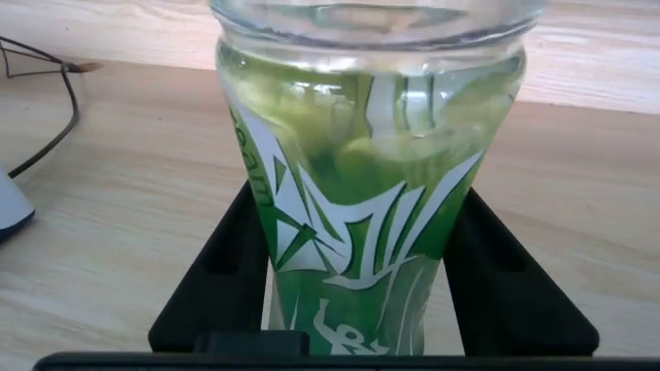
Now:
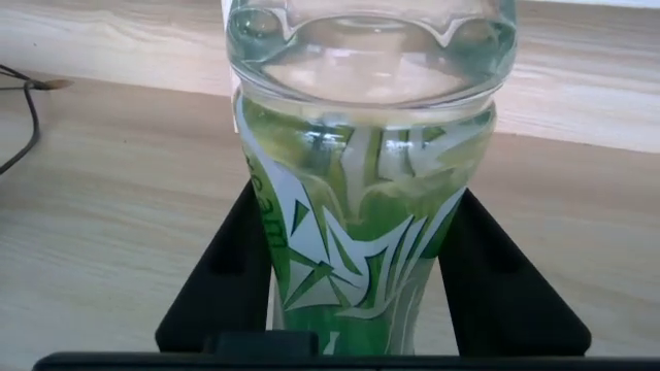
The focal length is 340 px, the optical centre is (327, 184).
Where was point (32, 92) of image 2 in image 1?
[69, 75]
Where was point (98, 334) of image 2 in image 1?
[153, 295]
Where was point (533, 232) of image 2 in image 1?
[576, 200]
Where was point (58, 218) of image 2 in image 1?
[104, 191]
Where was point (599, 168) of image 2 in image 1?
[646, 136]
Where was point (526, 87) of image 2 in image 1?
[566, 52]
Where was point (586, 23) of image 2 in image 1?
out of view
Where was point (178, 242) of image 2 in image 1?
[220, 212]
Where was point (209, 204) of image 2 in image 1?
[246, 176]
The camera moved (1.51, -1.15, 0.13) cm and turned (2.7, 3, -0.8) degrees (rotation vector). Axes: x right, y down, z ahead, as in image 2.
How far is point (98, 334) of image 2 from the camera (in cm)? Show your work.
In image 1: (153, 295)
Lens distortion: small
With the camera's turn undone = (153, 295) rotated by (-2.7, -3, 0.8) degrees = (125, 314)
Parallax in x = 125 − 98 = 27 px
Pixels from centre = 125 − 327 = -202 px
Depth = (focal length × move right − pixels from centre × move ahead) ÷ parallax = (340 × 1.51 − (-202) × 0.13) ÷ 27 = (513.4 − (-26.26)) ÷ 27 = 539.66 ÷ 27 = 20.0 cm
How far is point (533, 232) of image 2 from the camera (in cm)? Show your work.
In image 1: (576, 200)
Lens distortion: small
With the camera's turn undone = (576, 200) rotated by (-2.7, -3, 0.8) degrees = (550, 218)
Parallax in x = 550 − 533 = 17 px
Pixels from centre = 550 − 327 = 223 px
Depth = (focal length × move right − pixels from centre × move ahead) ÷ parallax = (340 × 1.51 − 223 × 0.13) ÷ 17 = (513.4 − 28.99) ÷ 17 = 484.41 ÷ 17 = 28.5 cm
